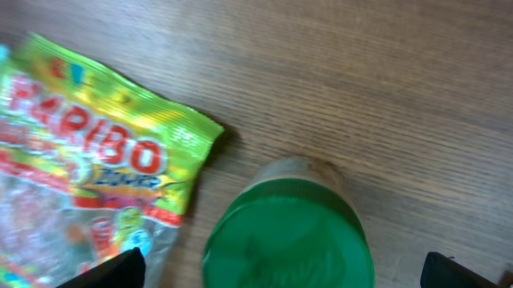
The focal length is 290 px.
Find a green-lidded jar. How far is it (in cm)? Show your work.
Location: (288, 271)
Edges: (209, 238), (365, 238)
Span in the image = 365 - 209 = 156 px
Actual span ~ 5.8 cm
Distance = focal length * actual span / span in the image = 290 * 5.8 / 156 = 10.8 cm
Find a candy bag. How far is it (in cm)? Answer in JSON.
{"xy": [105, 145], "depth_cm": 17.2}
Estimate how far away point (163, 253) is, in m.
0.197
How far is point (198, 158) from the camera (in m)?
0.171
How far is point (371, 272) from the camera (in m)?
0.106
